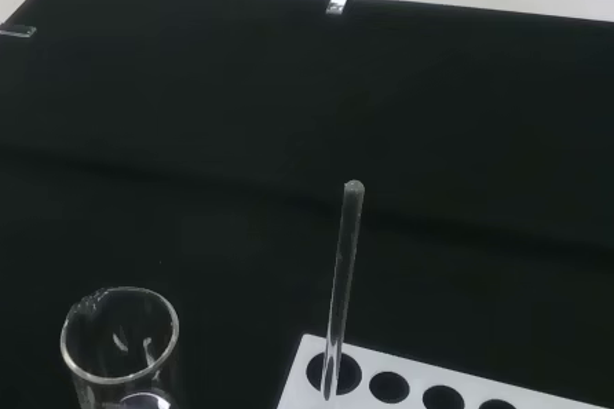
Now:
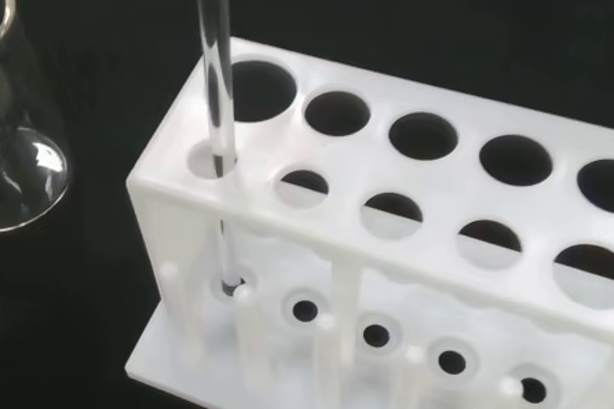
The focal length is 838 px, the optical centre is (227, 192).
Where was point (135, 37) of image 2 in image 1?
[216, 315]
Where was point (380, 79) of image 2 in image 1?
[412, 363]
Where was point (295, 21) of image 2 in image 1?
[326, 301]
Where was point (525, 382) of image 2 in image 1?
out of view
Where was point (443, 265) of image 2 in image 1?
out of view
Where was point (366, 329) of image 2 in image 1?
out of view
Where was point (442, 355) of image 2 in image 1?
out of view
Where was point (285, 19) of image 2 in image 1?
[319, 300]
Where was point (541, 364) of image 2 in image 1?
out of view
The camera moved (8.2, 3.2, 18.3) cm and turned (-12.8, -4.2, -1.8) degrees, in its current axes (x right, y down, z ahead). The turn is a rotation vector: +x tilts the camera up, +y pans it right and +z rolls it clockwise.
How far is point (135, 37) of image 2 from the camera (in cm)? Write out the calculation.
In image 1: (216, 315)
Lens distortion: small
Without the rotation = (216, 315) rotated by (12.8, 4.2, 1.8) degrees = (277, 127)
Parallax in x = 277 - 135 = 142 px
Pixels from centre = 277 - 227 = 50 px
Depth = (focal length * move right - pixels from centre * move ahead) / parallax = (838 * 8.2 - 50 * 18.3) / 142 = (6871.6 - 915) / 142 = 5956.6 / 142 = 41.9 cm
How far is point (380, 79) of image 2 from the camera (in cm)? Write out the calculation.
In image 1: (412, 363)
Lens distortion: small
Without the rotation = (412, 363) rotated by (12.8, 4.2, 1.8) degrees = (471, 181)
Parallax in y = 181 - 79 = 102 px
Pixels from centre = 181 - 192 = -11 px
Depth = (focal length * move down - pixels from centre * move ahead) / parallax = (838 * 3.2 - (-11) * 18.3) / 102 = (2681.6 - (-201.3)) / 102 = 2882.9 / 102 = 28.3 cm
